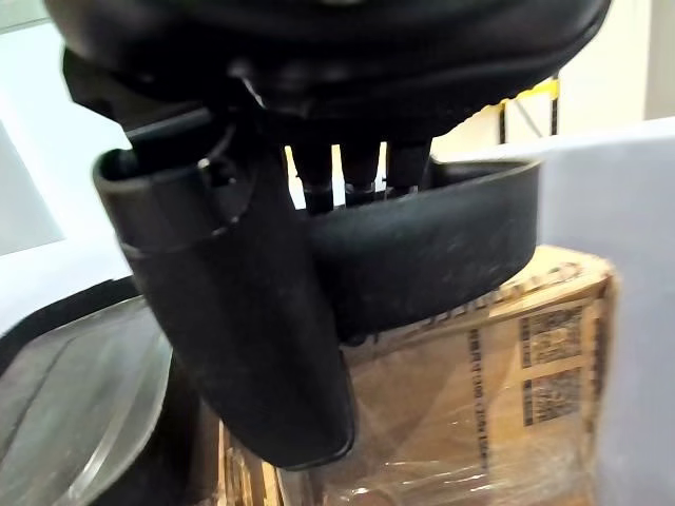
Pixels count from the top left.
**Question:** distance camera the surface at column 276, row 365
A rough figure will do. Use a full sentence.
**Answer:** Along the camera's viewing axis, the surface at column 276, row 365 is 67 millimetres out.

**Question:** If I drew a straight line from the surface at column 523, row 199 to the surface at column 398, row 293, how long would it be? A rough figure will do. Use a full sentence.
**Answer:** Going straight from the surface at column 523, row 199 to the surface at column 398, row 293 covers 45 millimetres.

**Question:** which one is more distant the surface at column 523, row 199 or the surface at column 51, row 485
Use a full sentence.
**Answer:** Of the surface at column 523, row 199 and the surface at column 51, row 485, the more remote from the camera is the surface at column 51, row 485.

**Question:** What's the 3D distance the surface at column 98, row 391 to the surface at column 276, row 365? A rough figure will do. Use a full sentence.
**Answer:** In the real scene, the surface at column 98, row 391 and the surface at column 276, row 365 are separated by 166 millimetres, point to point.

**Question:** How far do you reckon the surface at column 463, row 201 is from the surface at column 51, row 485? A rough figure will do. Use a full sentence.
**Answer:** Measured point to point, the surface at column 463, row 201 and the surface at column 51, row 485 are 203 millimetres apart.

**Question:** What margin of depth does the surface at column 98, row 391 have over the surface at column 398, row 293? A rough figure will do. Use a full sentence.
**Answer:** The distance from the camera to the surface at column 98, row 391 exceeds that to the surface at column 398, row 293 by 89 millimetres.

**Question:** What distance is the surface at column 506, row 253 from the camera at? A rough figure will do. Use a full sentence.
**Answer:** The camera is separated from the surface at column 506, row 253 by 92 millimetres.

